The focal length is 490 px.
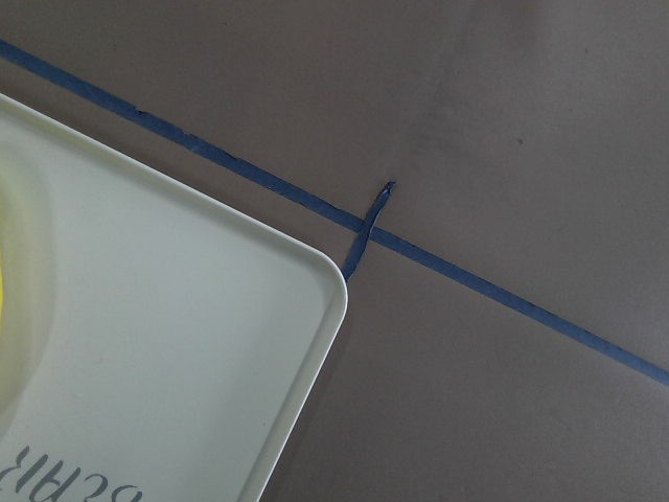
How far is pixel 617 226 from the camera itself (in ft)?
1.231

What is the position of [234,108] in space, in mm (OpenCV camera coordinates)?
(-66, -96, 321)

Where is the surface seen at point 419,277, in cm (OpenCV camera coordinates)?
(6.0, 1.7, 34.3)

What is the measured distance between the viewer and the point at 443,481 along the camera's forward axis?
0.343 meters

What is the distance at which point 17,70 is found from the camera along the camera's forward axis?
296 millimetres

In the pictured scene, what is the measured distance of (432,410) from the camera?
1.124 feet

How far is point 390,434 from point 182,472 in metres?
0.138

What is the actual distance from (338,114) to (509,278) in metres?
0.171

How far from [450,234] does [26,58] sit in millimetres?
297

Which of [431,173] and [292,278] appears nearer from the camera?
[292,278]

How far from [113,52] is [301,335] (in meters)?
0.217

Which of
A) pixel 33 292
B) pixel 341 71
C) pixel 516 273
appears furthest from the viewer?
pixel 516 273

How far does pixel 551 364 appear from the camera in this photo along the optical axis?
0.362 meters

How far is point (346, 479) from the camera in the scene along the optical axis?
12.96 inches

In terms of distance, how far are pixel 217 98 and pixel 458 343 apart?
236mm

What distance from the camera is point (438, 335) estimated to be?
34.5cm

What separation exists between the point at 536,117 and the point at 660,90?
11.4 centimetres

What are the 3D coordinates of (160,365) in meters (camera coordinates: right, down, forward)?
(-0.110, 0.070, 0.306)

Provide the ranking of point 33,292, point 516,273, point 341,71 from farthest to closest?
1. point 516,273
2. point 341,71
3. point 33,292

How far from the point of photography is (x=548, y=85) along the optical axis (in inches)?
14.43

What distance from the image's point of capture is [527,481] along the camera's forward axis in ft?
1.165

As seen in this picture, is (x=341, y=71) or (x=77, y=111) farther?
(x=341, y=71)
